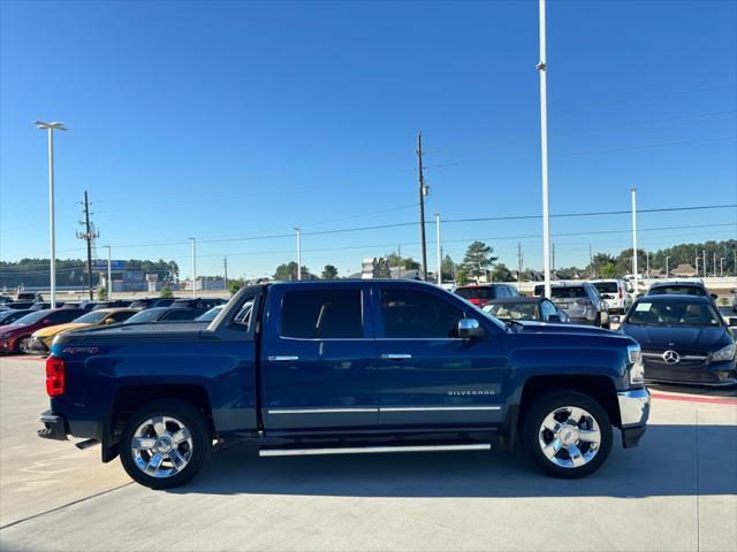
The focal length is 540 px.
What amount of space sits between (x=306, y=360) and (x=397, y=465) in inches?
61.4

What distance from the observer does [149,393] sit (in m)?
4.95

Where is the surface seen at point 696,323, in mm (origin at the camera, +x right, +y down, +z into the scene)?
(5885, 858, 9648)

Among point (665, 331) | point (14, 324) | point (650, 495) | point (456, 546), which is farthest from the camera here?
point (14, 324)

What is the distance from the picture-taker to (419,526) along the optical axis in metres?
3.99

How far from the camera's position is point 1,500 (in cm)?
489

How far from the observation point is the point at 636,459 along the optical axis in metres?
5.43

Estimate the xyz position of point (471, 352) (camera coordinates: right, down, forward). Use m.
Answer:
(0.93, 0.69, 4.83)

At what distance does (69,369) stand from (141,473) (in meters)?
1.12

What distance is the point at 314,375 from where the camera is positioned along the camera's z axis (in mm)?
4738

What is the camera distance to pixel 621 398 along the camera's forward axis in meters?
4.88

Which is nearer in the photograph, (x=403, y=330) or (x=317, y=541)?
(x=317, y=541)

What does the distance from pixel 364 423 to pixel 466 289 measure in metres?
13.1

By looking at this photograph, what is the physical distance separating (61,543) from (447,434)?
10.3 ft

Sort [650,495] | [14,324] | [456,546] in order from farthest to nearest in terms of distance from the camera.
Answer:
[14,324] > [650,495] > [456,546]

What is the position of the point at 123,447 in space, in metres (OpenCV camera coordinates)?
(-2.18, 1.53, 4.78)

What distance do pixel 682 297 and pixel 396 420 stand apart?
811 cm

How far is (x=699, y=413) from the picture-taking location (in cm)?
725

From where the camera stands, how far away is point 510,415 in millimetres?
4824

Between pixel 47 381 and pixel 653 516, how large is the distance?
205 inches

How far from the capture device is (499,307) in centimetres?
1170

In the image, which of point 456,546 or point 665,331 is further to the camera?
point 665,331
